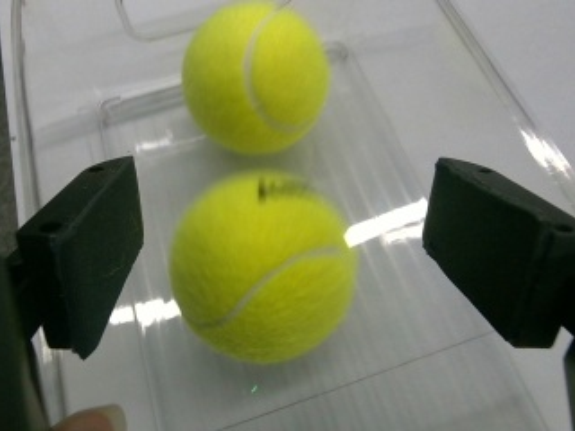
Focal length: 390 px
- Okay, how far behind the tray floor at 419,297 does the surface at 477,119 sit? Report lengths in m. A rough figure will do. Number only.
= 0.04
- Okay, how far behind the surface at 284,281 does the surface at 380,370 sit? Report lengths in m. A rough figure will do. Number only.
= 0.04
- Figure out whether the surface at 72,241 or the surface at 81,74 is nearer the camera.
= surface at 72,241
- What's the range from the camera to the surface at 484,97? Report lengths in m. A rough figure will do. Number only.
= 0.23
